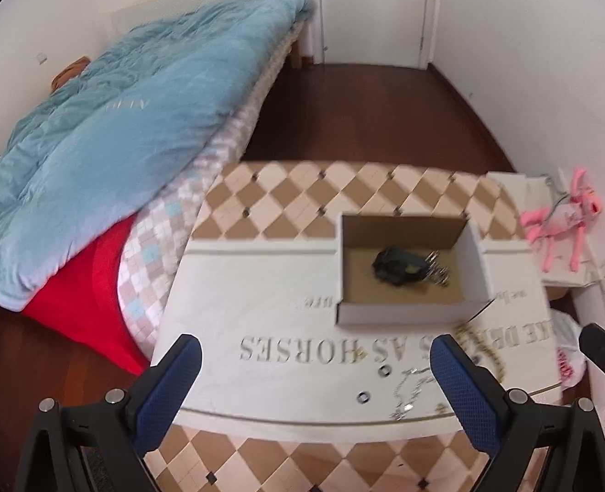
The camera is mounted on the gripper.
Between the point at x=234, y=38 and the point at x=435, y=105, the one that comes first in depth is the point at x=234, y=38.
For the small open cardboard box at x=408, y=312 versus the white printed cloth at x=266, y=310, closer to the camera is the small open cardboard box.
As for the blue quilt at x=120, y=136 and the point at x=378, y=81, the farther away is the point at x=378, y=81.
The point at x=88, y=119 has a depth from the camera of 14 inches.
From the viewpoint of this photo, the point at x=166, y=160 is 17 inches away.
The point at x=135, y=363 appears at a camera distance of 17 inches.
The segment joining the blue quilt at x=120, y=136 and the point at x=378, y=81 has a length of 72 inches.
